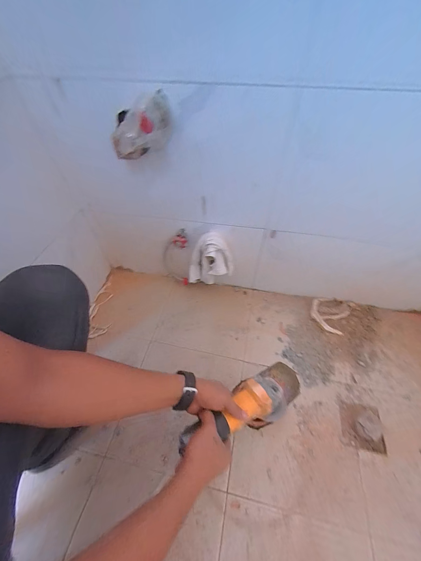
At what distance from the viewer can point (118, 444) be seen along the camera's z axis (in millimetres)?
555

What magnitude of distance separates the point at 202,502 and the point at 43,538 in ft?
1.10

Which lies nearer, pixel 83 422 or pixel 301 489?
pixel 83 422

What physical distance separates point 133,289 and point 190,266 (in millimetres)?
277

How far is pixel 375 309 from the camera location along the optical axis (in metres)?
0.78

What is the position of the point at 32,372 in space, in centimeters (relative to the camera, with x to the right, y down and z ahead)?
(-21.9, 11.3, 27.3)

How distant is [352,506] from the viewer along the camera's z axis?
490 millimetres

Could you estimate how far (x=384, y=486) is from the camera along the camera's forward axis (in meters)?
0.51

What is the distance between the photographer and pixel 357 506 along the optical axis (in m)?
0.49

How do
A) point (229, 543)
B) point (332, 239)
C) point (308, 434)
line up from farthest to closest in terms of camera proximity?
point (332, 239) → point (308, 434) → point (229, 543)

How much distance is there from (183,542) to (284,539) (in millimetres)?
208

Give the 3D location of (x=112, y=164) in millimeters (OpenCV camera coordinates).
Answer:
(-271, -321, 613)

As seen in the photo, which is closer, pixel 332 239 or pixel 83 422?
pixel 83 422

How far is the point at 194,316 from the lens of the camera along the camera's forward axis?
2.530 ft

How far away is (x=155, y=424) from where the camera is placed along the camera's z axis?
0.57 metres

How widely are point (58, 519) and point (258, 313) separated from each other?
0.70 m

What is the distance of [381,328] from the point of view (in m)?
0.74

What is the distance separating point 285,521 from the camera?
0.47 meters

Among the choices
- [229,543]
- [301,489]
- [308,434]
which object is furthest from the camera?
[308,434]

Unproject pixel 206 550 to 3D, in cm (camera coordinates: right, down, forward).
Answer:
(-0.8, 54.4, 44.7)

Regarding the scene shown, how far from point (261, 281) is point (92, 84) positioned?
704 mm

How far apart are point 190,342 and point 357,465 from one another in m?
0.51

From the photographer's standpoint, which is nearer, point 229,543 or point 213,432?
point 213,432
